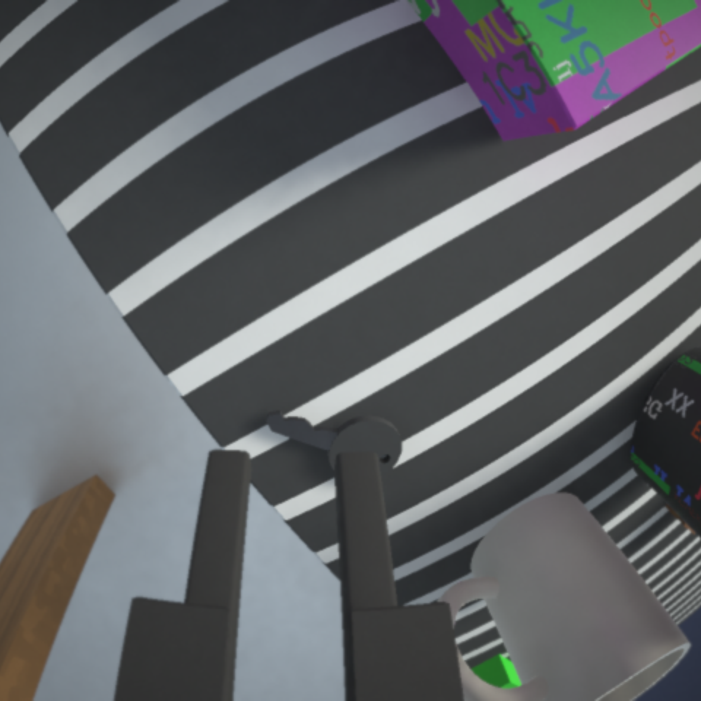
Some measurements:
How far would my fingertips travel in a straight line to get to the key? Answer in cm. Answer in JSON.
Answer:
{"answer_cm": 2.7}
Exercise: find the lateral displacement from the fingertips to the mug. Answer in cm. Answer in JSON. Use signs: + is left.
Answer:
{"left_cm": -9.8}
gripper has to go left to reach pixel (506, 24)? Answer in JSON.
Answer:
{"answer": false}
In the left-right direction, how far is pixel (421, 345) from the fingers? Answer in cm. Answer in JSON. Use signs: + is left.
Answer:
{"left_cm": -4.1}
How far away along the pointing direction is pixel (291, 260) from the gripper fingertips? Answer in cm. Answer in JSON.
Answer:
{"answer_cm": 3.8}
Is the pointing axis of your fingers within 3 cm of pixel (291, 260)? Answer in JSON.
Answer:
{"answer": false}
